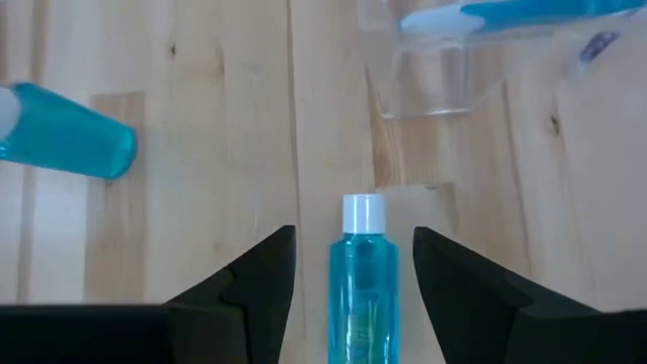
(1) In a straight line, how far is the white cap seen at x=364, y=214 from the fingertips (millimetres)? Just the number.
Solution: 55
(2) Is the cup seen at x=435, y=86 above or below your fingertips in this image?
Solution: above
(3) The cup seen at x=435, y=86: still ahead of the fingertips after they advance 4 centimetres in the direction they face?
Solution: yes
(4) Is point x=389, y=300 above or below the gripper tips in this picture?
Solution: below
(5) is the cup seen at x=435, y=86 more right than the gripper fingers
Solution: yes
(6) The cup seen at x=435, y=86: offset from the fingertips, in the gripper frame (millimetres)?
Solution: 53 right / 42 up / 98 forward
